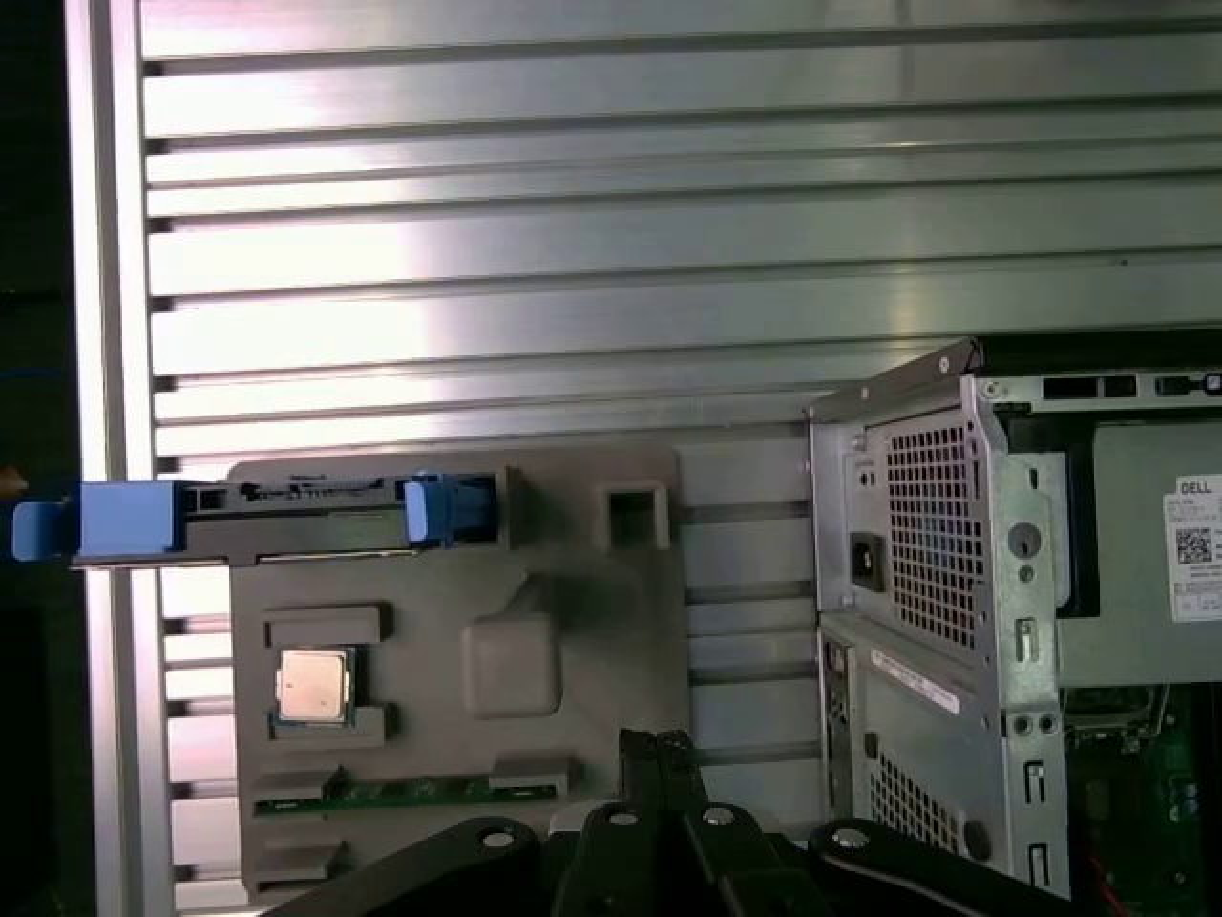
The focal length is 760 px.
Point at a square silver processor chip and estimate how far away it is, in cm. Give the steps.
Location: (316, 677)
Edge pixels: (277, 686), (350, 686)
Size in pixels = 350 − 277 = 73 px
Real size ≈ 3.3 cm
Depth = focal length × real size ÷ size in pixels = 760 × 3.3 ÷ 73 = 34.4 cm
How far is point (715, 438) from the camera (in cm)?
37.5
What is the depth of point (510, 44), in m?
0.378
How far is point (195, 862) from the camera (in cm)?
36.2
